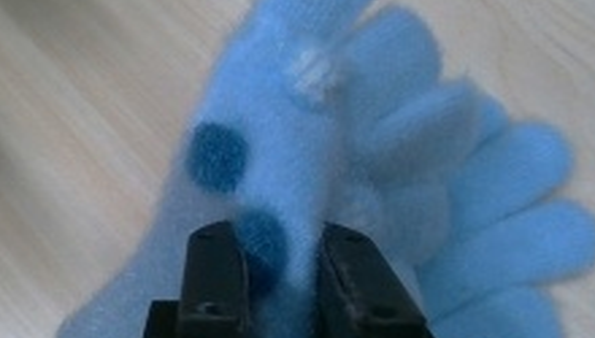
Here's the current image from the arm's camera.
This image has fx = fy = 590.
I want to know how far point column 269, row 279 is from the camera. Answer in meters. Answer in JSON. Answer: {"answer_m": 0.088}
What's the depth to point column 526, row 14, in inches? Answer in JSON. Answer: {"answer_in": 7.7}
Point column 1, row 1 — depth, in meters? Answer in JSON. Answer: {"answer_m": 0.207}
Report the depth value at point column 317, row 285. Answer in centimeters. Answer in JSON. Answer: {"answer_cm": 8.8}
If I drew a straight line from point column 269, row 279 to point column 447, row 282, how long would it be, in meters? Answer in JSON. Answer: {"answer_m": 0.077}
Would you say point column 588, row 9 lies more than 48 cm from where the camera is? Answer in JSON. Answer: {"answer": false}
